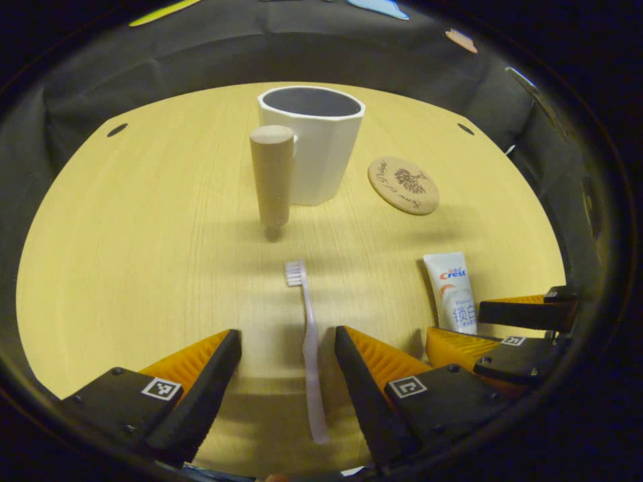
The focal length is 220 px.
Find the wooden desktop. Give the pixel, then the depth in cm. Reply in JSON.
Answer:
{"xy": [153, 254], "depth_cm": 14.9}

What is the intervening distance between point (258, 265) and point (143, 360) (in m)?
0.14

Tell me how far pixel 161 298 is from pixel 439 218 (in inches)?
11.65

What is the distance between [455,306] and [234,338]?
0.17 meters

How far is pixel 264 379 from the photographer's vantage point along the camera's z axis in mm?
123

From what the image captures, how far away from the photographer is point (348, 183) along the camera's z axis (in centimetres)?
22.2

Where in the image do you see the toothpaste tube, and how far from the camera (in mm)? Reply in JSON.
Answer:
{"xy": [452, 289], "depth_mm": 157}

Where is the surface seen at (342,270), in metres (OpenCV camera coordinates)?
(0.018, 0.027, 0.175)

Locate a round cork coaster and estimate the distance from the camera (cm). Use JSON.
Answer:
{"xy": [403, 185], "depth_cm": 23.0}

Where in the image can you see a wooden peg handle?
[272, 179]

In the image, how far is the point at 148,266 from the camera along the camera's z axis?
0.14 meters

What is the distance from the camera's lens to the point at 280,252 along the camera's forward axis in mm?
172

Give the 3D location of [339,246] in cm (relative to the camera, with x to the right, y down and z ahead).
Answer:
(1.5, 0.5, 18.4)

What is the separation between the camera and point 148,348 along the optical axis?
0.11 m

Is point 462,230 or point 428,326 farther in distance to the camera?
point 462,230

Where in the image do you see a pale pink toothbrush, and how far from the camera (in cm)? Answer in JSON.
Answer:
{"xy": [309, 348], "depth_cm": 13.8}

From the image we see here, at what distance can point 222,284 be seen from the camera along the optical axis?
15.1 centimetres

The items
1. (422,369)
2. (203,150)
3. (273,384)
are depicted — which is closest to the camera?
(422,369)

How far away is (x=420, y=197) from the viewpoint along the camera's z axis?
22.8 cm

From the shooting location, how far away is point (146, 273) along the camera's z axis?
13.9cm

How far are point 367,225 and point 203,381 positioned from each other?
0.19m

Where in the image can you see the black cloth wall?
(280, 53)

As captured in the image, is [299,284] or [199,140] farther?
[199,140]
